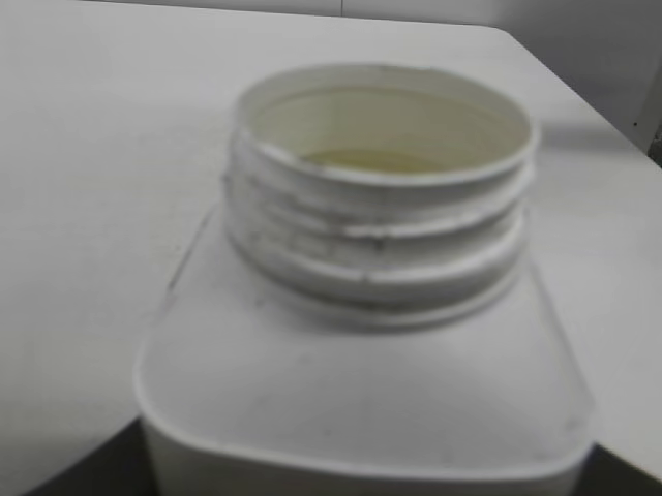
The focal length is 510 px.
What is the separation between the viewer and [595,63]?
59.7 cm

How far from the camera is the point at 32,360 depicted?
0.539 ft

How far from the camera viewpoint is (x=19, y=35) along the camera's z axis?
419 mm

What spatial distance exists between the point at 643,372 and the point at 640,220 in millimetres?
104

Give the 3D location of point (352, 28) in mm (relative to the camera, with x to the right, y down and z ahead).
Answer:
(21, -204, 515)

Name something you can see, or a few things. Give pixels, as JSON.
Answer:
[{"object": "white shoulders", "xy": [362, 383]}]

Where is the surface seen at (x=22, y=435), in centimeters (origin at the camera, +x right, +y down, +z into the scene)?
(-8.6, 5.7, 14.3)

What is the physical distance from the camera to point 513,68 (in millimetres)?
438

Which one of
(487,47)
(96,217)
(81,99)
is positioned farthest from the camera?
(487,47)

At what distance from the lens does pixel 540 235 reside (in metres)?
0.239

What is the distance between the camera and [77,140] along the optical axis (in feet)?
0.944

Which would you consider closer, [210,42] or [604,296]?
[604,296]

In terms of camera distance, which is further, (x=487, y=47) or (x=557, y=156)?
(x=487, y=47)

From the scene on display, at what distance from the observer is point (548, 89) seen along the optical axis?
1.301 feet

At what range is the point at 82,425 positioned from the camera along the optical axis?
148 millimetres

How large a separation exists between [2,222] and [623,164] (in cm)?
32.4

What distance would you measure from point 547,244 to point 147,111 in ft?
0.819

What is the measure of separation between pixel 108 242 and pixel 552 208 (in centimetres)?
21.1
